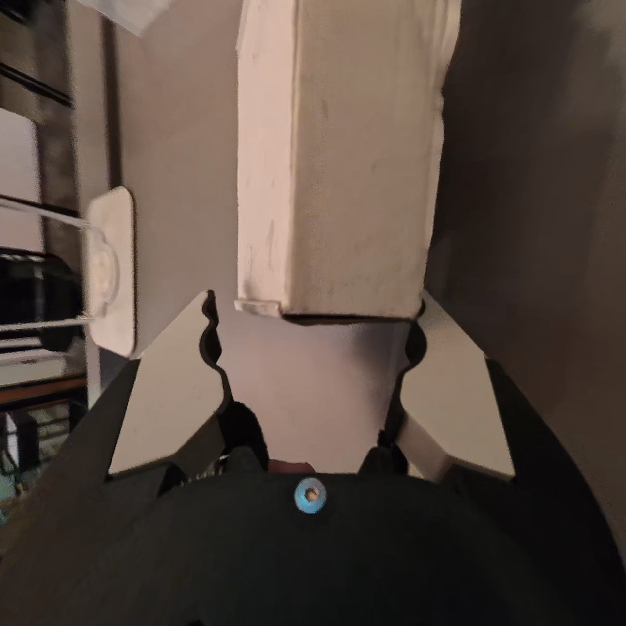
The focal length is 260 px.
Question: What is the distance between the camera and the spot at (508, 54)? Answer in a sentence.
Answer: The range from the camera to the spot at (508, 54) is 12.2cm.

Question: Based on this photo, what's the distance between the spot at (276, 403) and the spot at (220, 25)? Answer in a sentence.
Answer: Between the spot at (276, 403) and the spot at (220, 25), the distance is 33.1cm.

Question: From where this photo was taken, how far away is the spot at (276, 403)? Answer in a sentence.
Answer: The distance between the lens and the spot at (276, 403) is 21.3cm.

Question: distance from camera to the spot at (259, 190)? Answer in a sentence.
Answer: From the lens, the spot at (259, 190) is about 9.6cm away.

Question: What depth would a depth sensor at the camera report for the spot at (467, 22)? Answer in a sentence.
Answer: Judging by eye, the spot at (467, 22) is 13.0cm from the camera.

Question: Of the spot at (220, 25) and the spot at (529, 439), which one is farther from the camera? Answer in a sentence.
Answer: For the spot at (529, 439) versus the spot at (220, 25), the deeper object is the spot at (220, 25).

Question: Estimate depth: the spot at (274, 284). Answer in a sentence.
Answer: The camera depth at the spot at (274, 284) is 7.8cm.

